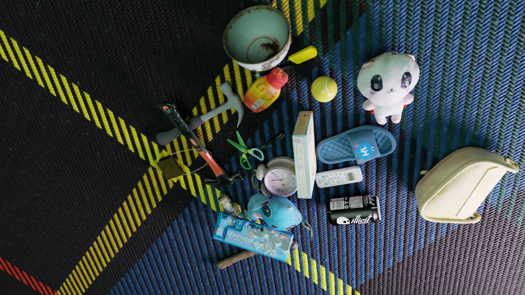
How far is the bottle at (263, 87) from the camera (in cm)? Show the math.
Endpoints: (282, 69), (250, 109)
Real size ≈ 13.4 cm
Size in the image = √((282 − 250)² + (109 − 69)²) = 51 px
Focal length ≈ 380 px
Depth = focal length × real size ÷ size in the image = 380 × 13.4 ÷ 51 = 99.8 cm
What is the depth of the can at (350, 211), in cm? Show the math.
Endpoints: (327, 212), (379, 208)
Real size ≈ 15.6 cm
Size in the image = √((379 − 327)² + (212 − 208)²) = 52 px
Depth = focal length × real size ÷ size in the image = 380 × 15.6 ÷ 52 = 114.0 cm
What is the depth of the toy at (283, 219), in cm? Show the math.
Endpoints: (246, 212), (312, 230)
Real size ≈ 20.6 cm
Size in the image = √((312 − 246)² + (230 − 212)²) = 68 px
Depth = focal length × real size ÷ size in the image = 380 × 20.6 ÷ 68 = 115.1 cm
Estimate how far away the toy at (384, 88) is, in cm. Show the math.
Endpoints: (384, 52), (384, 124)
Real size ≈ 17.1 cm
Size in the image = 124 − 52 = 72 px
Depth = focal length × real size ÷ size in the image = 380 × 17.1 ÷ 72 = 90.3 cm
